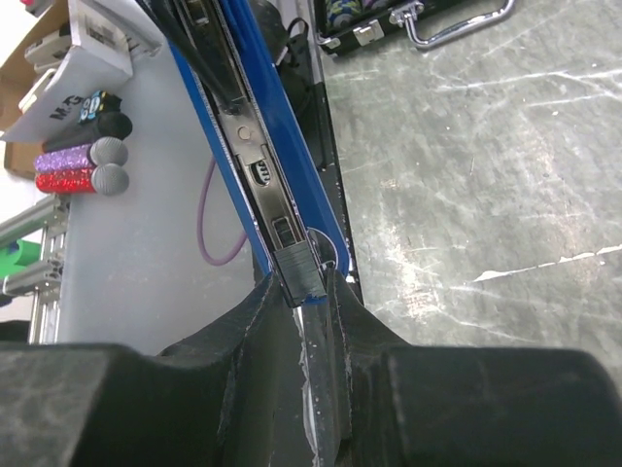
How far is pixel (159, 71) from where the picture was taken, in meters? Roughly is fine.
Maybe 0.64 m.
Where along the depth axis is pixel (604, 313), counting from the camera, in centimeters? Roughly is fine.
It's 27 cm away.
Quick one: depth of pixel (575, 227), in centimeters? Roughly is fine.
It's 30 cm away.
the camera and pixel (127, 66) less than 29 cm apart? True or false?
False.
